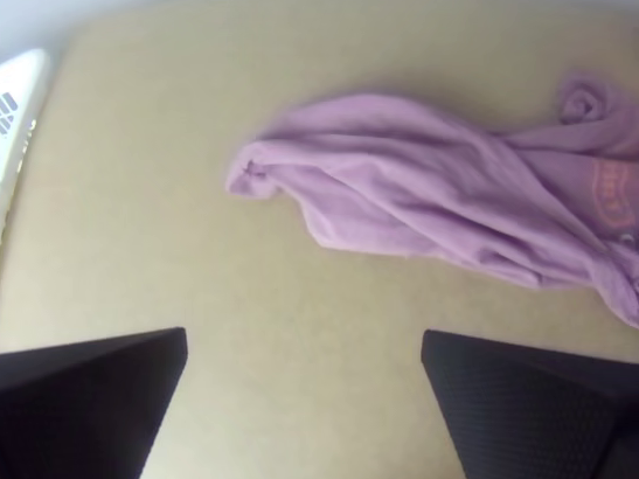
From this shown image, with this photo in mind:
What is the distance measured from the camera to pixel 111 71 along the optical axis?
386 mm

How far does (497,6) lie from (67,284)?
59.4 centimetres

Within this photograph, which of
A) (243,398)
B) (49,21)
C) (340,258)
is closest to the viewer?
(243,398)

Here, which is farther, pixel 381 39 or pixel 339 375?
pixel 381 39

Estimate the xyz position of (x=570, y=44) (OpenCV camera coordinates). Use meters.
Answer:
(0.339, -0.258, 0.417)

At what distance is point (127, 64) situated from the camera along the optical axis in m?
0.390

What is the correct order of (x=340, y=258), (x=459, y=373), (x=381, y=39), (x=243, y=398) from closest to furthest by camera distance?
(x=459, y=373)
(x=243, y=398)
(x=340, y=258)
(x=381, y=39)

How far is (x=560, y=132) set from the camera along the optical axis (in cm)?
32.4

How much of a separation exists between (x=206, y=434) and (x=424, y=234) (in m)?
0.204

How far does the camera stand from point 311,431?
24.3cm

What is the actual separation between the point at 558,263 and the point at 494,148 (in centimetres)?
10.4

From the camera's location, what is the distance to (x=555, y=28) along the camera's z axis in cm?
43.0

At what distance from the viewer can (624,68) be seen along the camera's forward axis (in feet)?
1.339

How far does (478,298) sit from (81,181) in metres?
0.355

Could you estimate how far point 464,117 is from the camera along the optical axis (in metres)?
0.352

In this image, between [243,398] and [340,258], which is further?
[340,258]

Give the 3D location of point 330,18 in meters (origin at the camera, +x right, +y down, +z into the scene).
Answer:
(0.014, -0.255, 0.415)

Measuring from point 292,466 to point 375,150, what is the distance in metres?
0.223

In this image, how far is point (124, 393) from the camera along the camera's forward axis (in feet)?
0.237

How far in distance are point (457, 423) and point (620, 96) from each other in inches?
17.94

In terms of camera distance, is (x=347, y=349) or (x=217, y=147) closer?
(x=347, y=349)

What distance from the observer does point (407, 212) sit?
0.273 metres

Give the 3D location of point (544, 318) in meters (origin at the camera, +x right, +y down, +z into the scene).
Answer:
(0.174, 0.061, 0.272)
